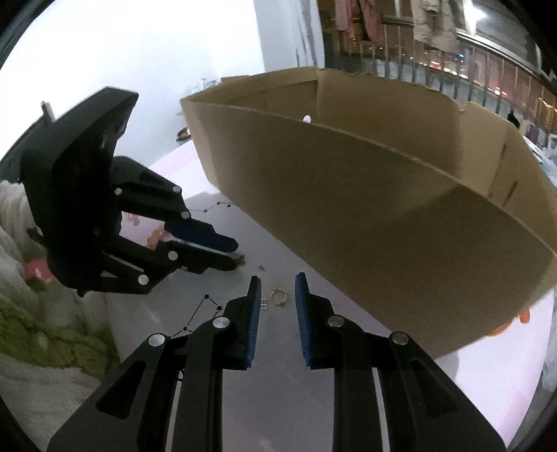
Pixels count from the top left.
[INFO] estimated 3D distance, the point at (376, 87) to the point at (120, 303): 37 cm.
[INFO] the point at (391, 297) distance from lens: 10 cm.
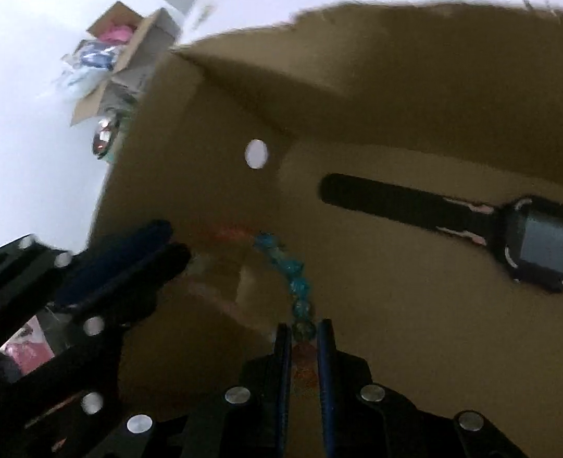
[INFO] estimated 3D distance, the point at (26, 231) to the point at (135, 195): 149 cm.
[INFO] the point at (478, 36) distance from lens: 7 cm.
